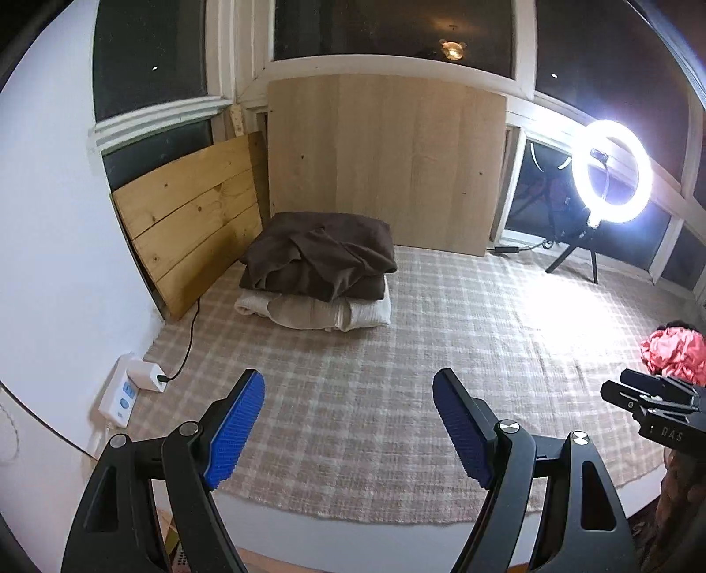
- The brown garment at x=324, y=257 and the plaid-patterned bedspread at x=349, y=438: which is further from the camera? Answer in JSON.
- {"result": "brown garment"}
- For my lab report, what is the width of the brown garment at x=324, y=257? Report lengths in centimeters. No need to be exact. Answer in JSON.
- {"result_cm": 25}
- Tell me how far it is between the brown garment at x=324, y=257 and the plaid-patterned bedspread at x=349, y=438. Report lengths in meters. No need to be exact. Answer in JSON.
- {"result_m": 0.28}
